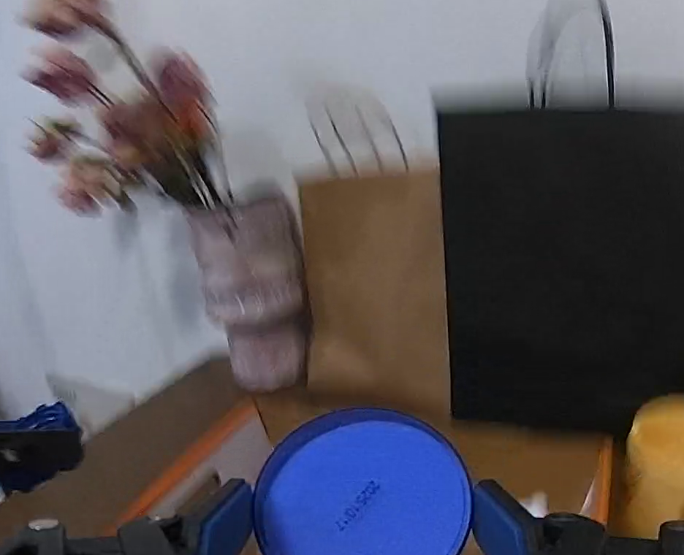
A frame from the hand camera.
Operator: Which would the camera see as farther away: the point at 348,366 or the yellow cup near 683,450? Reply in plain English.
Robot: Seen from the camera, of the point at 348,366 and the yellow cup near 683,450 the further one is the point at 348,366.
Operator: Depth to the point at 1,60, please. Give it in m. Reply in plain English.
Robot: The point at 1,60 is at a depth of 0.995 m.
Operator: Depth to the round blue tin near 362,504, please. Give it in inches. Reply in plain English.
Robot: The round blue tin near 362,504 has a depth from the camera of 5.0 in.
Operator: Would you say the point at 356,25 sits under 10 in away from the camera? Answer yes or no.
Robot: no
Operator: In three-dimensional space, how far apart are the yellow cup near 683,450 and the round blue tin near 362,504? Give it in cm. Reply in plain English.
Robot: Taking depth into account, the yellow cup near 683,450 and the round blue tin near 362,504 are 33.8 cm apart.
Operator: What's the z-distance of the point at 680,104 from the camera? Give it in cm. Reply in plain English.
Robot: Seen from the camera, the point at 680,104 lies at a depth of 35.2 cm.
